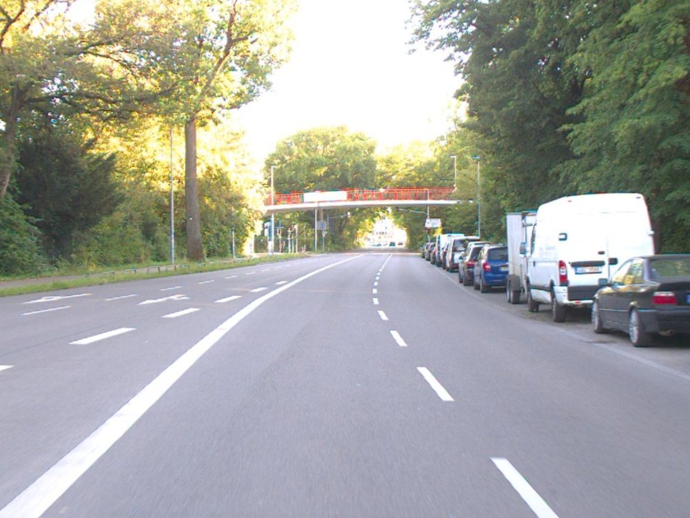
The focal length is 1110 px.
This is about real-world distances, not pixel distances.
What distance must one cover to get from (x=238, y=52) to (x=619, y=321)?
45250mm

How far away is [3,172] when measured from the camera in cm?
4301

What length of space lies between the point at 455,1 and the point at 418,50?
4220mm

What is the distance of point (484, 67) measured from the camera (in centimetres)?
4083

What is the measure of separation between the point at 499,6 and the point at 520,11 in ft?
5.24

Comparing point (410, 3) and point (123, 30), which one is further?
point (410, 3)

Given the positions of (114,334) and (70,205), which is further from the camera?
(70,205)

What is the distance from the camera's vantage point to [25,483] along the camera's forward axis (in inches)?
274

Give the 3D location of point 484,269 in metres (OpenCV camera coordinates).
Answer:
(4.49, 0.31, 35.89)

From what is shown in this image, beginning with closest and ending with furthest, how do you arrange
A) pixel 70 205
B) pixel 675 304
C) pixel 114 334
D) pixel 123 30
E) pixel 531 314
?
pixel 675 304 < pixel 114 334 < pixel 531 314 < pixel 123 30 < pixel 70 205

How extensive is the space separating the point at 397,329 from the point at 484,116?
2523 cm

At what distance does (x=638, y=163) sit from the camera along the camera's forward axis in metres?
27.7

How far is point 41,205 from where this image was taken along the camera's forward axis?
159 ft

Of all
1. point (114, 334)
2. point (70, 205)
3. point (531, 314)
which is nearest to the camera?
point (114, 334)

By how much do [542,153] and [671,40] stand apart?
14.0 metres

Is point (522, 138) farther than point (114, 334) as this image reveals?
Yes

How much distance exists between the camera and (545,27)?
3576 cm

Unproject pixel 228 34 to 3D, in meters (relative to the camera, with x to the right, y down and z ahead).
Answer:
(-6.40, -11.71, 60.72)

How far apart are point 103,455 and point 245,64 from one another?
61.2 m

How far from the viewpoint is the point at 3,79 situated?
4098 centimetres

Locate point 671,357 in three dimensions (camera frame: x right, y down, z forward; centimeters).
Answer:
(459, 132, 1582)

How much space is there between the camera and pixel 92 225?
2041 inches

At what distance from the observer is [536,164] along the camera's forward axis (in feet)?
131
